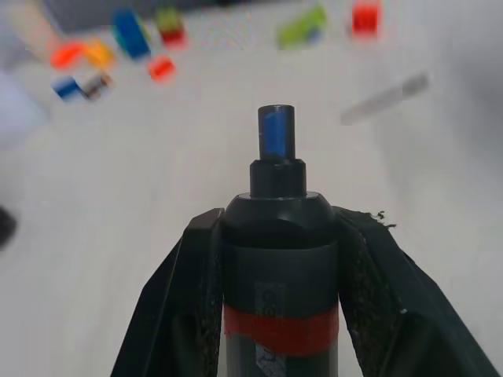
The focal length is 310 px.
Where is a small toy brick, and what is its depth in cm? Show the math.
Position in the image: (161, 68)
Edges: (150, 73), (172, 62)
Size in pixels = √((172 − 150)² + (73 − 62)²) = 25 px
Actual size ≈ 3.8 cm
Depth = focal length × actual size ÷ size in pixels = 310 × 3.8 ÷ 25 = 47.1 cm
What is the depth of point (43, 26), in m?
0.516
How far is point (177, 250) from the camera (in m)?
0.077
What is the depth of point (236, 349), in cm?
9.1
